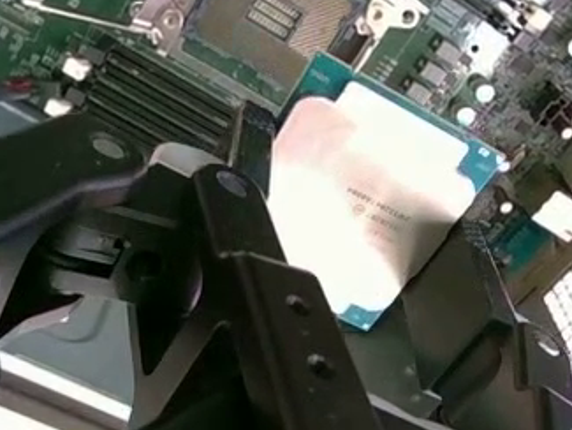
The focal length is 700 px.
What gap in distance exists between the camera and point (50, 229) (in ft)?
0.33

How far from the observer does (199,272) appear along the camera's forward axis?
0.11 meters

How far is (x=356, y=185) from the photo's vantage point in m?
0.14

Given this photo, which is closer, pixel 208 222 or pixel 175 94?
pixel 208 222

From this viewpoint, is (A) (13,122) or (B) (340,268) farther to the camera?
(A) (13,122)

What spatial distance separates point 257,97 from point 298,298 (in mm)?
227

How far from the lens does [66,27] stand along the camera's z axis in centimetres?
29.4

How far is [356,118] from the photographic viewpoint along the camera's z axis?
138 mm

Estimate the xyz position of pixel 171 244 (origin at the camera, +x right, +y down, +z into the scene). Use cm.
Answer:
(-1.8, 0.5, 10.8)

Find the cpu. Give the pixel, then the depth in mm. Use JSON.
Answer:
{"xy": [377, 205], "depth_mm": 147}

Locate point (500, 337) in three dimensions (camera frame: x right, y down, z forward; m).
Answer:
(0.039, 0.022, 0.124)

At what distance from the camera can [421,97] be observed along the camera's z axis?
11.76 inches

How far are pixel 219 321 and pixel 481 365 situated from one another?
0.06 metres

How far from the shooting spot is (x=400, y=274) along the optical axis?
6.15 inches

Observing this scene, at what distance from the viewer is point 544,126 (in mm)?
311

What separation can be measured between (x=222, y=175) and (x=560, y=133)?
23.9 cm

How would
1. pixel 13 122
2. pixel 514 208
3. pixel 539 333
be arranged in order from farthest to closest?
pixel 514 208
pixel 13 122
pixel 539 333

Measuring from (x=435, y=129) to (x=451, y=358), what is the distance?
4.6cm
